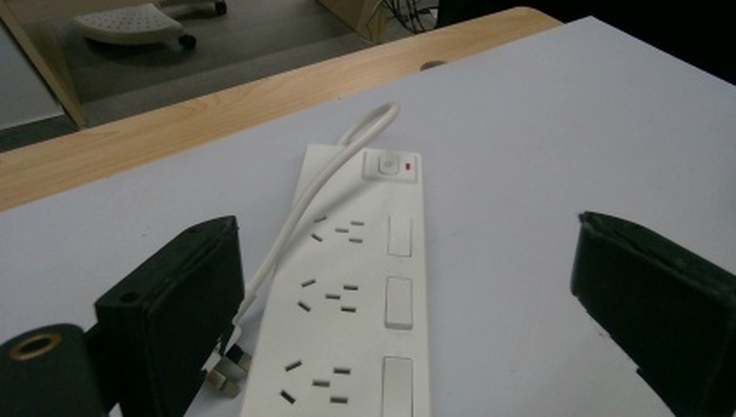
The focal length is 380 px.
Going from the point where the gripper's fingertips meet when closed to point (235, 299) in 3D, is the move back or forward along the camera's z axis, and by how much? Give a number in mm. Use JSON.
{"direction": "back", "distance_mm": 27}

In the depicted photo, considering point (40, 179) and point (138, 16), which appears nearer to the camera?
point (40, 179)

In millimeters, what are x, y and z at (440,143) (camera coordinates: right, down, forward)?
(62, -56, 325)

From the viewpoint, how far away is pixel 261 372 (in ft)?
0.58

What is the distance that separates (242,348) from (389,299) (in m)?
0.09

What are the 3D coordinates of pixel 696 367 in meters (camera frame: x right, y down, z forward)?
(0.056, 0.027, 0.064)

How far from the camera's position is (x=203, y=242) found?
78mm

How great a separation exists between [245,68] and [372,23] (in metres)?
0.62

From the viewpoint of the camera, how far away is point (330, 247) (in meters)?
0.22

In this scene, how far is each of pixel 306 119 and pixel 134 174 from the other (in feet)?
0.47

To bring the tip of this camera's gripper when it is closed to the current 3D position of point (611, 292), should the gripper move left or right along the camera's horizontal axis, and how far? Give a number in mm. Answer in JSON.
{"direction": "right", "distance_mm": 43}

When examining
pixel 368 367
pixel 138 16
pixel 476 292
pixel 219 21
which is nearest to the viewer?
pixel 368 367

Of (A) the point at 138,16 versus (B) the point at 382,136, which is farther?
(A) the point at 138,16

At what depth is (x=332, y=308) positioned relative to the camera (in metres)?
0.20

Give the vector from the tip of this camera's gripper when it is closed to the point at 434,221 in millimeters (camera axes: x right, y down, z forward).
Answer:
(38, 2, 157)

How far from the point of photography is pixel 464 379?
0.20 m

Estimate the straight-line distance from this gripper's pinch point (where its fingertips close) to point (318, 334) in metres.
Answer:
0.10

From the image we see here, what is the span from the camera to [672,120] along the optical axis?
365 mm

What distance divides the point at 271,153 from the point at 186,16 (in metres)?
1.92

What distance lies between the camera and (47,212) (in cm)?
25.8

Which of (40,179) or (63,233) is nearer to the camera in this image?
(63,233)

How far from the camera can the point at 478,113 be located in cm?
35.6

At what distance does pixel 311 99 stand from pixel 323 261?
0.23m

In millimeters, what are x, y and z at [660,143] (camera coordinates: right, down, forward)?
(267, -60, 342)

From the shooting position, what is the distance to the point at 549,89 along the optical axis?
15.27 inches

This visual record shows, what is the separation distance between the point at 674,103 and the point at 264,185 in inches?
16.33

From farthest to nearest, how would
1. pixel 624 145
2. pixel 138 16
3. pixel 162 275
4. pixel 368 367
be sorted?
1. pixel 138 16
2. pixel 624 145
3. pixel 368 367
4. pixel 162 275
